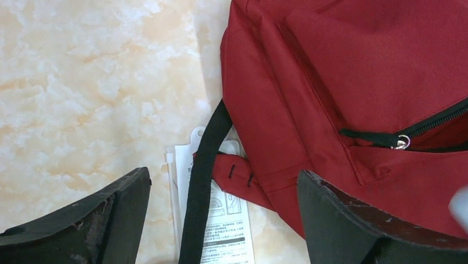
the black strap located at (219, 125) separation from fingertips: 18 cm.
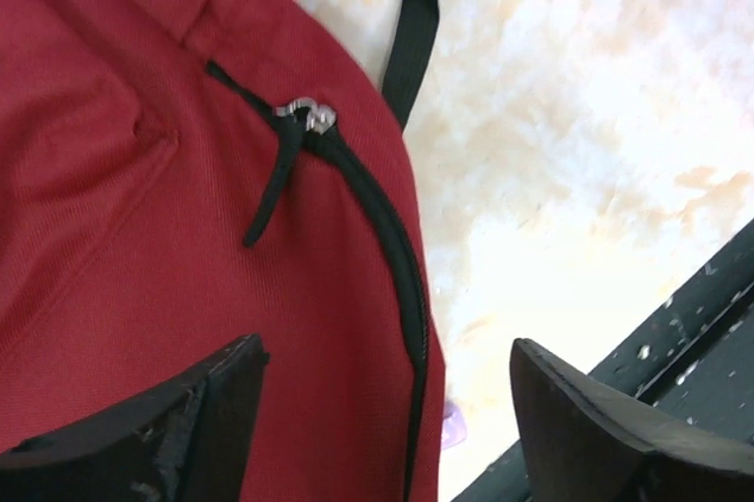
the red fabric located at (68, 171) separation from fingertips: 13 cm.
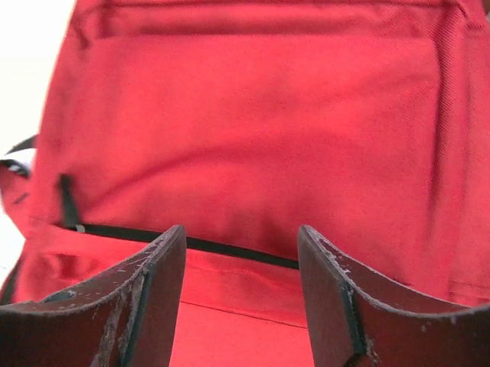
the red fabric located at (251, 118) separation from fingertips: 8 cm.
